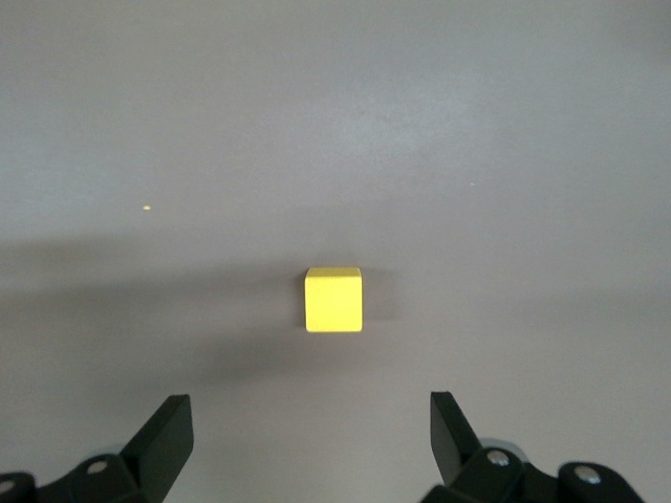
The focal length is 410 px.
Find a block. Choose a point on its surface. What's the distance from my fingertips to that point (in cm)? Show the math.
Where the fingertips would meet: pixel (311, 400), depth ≈ 16.4 cm
Block: pixel (332, 299), depth ≈ 35.2 cm
Ahead = object depth - fingertip depth = 35.2 - 16.4 = 18.8 cm
Right of the fingertips ≈ 0.6 cm
Down from the fingertips ≈ -2.0 cm
Distance = √(ahead² + right² + down²) = √(18.8² + 0.6² + (-2.0)²) = 18.9 cm
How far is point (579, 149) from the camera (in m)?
0.379
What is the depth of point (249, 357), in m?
0.411
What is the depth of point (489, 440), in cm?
42.2
